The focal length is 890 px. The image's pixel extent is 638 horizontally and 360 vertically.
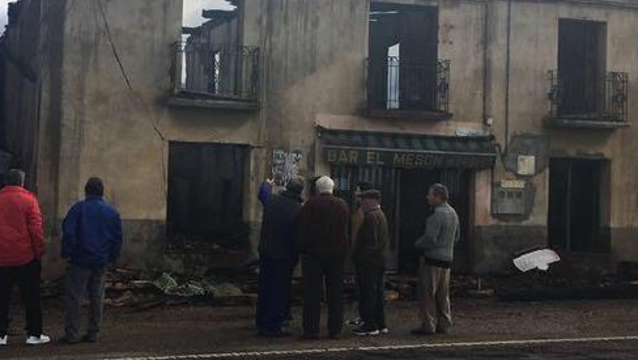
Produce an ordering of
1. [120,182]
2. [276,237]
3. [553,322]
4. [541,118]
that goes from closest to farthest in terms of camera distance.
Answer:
[276,237] → [553,322] → [120,182] → [541,118]

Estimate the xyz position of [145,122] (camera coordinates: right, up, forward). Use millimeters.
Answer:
(-2953, 981, 14954)

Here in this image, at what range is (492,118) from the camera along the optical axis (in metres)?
17.2

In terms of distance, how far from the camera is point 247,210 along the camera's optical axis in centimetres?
1553

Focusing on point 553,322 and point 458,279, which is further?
point 458,279

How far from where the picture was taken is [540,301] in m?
14.4

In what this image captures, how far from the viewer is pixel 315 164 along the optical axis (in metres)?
15.9

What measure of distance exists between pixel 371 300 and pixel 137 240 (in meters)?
6.03

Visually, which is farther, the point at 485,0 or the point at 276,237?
the point at 485,0

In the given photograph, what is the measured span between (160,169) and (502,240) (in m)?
6.73

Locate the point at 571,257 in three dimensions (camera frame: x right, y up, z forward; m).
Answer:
(4.95, -1.51, 17.84)

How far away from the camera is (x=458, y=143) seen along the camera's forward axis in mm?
16745

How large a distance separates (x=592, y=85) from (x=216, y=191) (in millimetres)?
7891

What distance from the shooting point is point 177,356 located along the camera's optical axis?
835 centimetres

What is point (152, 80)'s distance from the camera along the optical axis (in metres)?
15.0

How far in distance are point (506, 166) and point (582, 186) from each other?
197 centimetres

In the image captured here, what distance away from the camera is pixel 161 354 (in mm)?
8487

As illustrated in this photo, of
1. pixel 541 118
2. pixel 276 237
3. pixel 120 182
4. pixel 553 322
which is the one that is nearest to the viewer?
pixel 276 237

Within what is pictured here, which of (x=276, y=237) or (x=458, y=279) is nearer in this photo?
(x=276, y=237)

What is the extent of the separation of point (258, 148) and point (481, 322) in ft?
18.5

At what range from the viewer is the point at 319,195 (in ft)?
32.1

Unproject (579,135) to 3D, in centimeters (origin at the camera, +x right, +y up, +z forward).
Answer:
(512, 88, 1786)

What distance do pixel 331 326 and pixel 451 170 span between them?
25.8 feet
